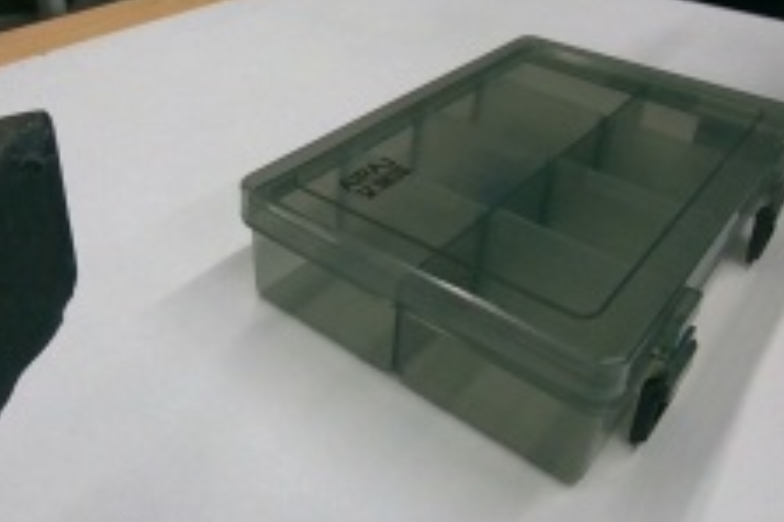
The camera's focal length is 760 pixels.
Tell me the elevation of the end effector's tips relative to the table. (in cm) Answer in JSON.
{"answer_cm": 12.0}

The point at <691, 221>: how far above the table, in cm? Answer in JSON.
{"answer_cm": 5.0}

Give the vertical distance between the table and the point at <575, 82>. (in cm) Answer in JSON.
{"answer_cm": 3.8}

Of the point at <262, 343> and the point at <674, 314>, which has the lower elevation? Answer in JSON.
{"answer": "point at <262, 343>"}

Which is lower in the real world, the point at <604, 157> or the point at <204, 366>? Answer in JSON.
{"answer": "point at <204, 366>"}

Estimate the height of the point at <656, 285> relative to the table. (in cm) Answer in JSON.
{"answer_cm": 4.9}

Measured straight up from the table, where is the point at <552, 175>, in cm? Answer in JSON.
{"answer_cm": 3.7}

